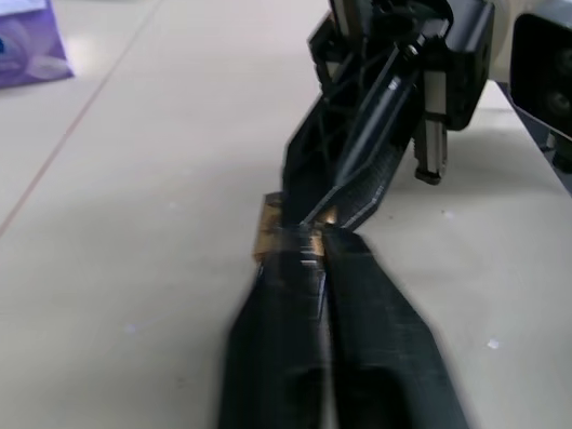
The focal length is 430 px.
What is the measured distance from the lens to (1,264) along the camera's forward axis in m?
0.24

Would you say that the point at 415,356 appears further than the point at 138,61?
No

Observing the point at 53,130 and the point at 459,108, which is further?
the point at 53,130

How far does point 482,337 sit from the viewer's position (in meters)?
0.22

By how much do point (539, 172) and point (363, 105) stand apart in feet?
0.86

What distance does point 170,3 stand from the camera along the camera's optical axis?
55.0 cm

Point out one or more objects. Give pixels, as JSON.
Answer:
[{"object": "padlock", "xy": [268, 229]}]

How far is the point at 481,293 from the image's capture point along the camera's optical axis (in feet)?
0.78

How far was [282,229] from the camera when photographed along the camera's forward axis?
8.9cm

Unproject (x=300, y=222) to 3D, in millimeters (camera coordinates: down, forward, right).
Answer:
(2, 105, 3)

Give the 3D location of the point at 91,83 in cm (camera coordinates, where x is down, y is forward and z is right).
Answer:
(-12.3, 39.0, -18.2)

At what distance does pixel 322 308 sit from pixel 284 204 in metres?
0.04

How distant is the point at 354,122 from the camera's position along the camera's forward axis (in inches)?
4.57

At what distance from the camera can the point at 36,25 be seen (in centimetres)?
35.2

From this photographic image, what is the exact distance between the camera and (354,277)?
2.92 inches

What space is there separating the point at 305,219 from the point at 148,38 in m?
0.44

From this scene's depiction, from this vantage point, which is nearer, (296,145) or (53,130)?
(296,145)

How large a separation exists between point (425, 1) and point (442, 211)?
17.0cm
